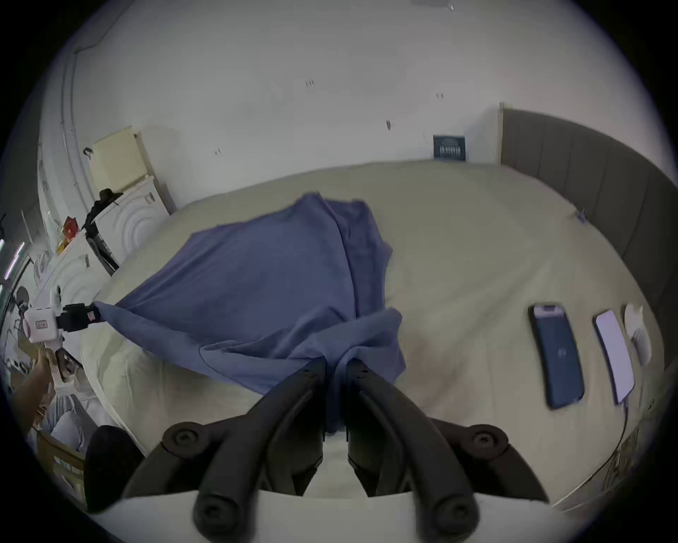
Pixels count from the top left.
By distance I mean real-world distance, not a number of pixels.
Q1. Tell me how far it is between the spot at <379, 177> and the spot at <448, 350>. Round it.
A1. They're about 64 centimetres apart.

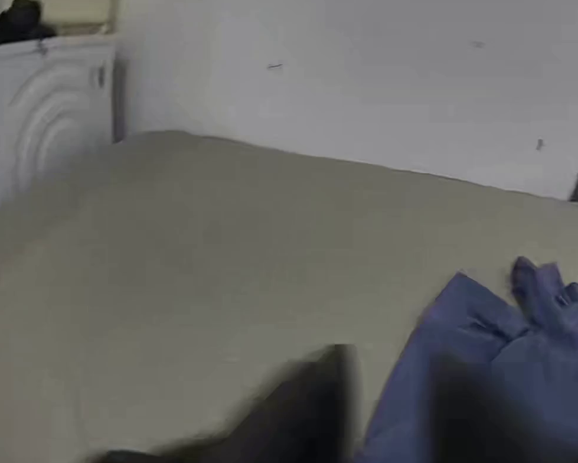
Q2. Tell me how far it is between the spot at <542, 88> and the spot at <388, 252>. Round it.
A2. They're about 89 centimetres apart.

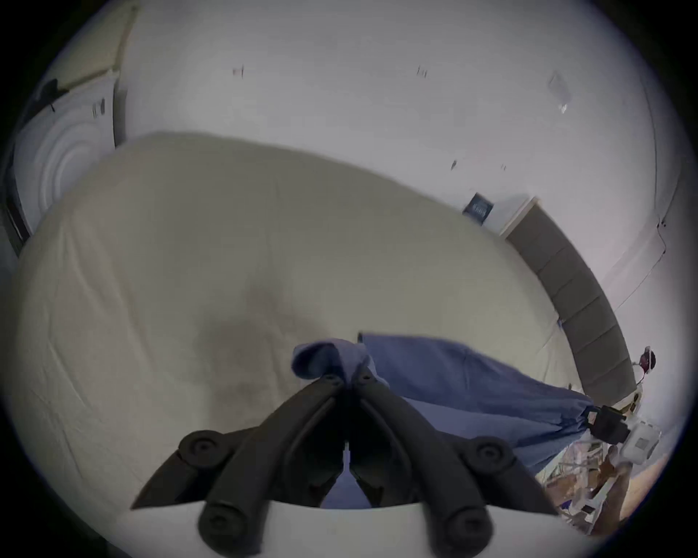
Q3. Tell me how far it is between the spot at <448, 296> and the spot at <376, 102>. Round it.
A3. They're about 73 centimetres apart.

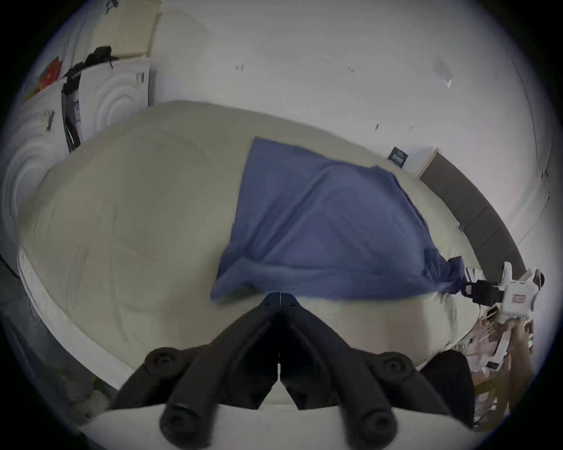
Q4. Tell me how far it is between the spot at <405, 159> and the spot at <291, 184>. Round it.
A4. They're about 130 centimetres apart.

